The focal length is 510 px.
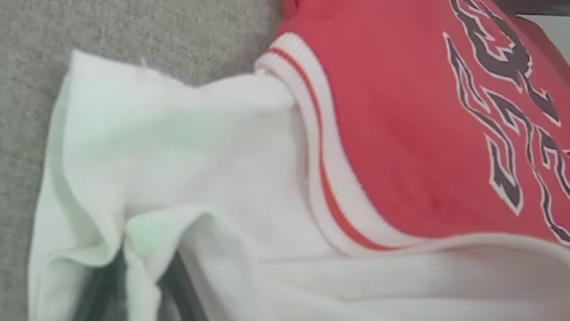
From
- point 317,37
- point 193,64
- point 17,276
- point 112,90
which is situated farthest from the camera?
point 317,37

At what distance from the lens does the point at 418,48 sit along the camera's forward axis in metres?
0.190

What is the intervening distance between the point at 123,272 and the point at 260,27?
0.269 ft

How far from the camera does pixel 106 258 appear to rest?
0.263 feet

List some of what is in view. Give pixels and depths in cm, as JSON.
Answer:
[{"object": "white cloth", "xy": [148, 269], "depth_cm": 8.2}]

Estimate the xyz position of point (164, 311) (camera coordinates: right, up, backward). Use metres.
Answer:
(-0.018, -0.023, -0.077)

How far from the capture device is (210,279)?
0.303ft

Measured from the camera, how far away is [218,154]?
0.108 metres

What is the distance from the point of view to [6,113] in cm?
7.8

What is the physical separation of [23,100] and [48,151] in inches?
0.40

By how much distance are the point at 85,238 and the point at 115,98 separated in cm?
2.8

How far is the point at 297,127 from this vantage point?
126 millimetres

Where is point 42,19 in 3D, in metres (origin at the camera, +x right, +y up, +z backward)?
(-0.045, 0.027, -0.091)

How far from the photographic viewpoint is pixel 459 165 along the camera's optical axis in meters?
0.174

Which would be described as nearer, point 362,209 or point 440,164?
point 362,209

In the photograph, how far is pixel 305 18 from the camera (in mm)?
146

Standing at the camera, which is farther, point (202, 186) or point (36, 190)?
point (202, 186)

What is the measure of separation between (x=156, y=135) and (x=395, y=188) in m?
0.070
